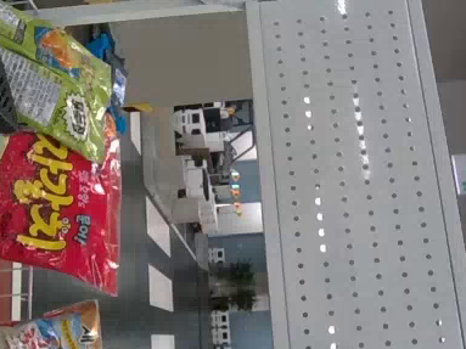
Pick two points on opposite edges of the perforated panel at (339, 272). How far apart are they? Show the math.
Actual span ≈ 18.9 cm
Edge pixels: (269, 282), (464, 255)
Apparent span = √((464 - 269)² + (282 - 255)²) = 197 px
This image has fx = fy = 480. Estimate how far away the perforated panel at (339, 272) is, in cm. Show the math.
Distance from the camera = focal length · actual span / apparent span = 480 · 18.9 / 197 = 46.1 cm
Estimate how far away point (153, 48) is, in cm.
209.0
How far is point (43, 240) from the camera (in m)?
0.427
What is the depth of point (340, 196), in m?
0.482
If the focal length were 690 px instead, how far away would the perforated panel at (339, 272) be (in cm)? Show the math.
Distance from the camera = focal length · actual span / apparent span = 690 · 18.9 / 197 = 66.2 cm
